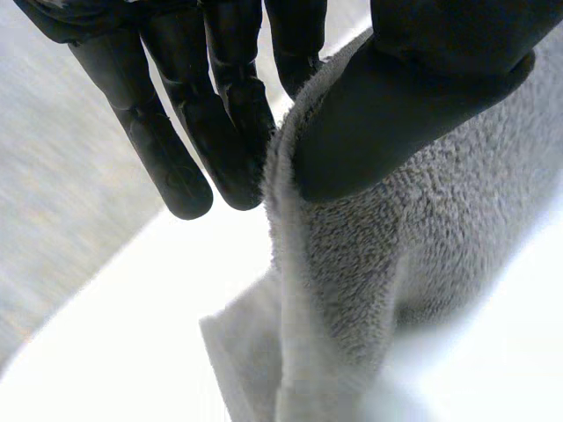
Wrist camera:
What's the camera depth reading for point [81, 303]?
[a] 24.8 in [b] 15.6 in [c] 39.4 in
a
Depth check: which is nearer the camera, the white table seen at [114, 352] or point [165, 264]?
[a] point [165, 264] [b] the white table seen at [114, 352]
b
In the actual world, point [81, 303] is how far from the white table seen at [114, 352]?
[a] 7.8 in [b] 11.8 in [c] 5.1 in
a
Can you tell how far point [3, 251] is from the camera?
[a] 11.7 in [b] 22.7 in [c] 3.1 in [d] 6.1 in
b
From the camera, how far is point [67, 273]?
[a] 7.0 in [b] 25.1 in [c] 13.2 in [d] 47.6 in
b
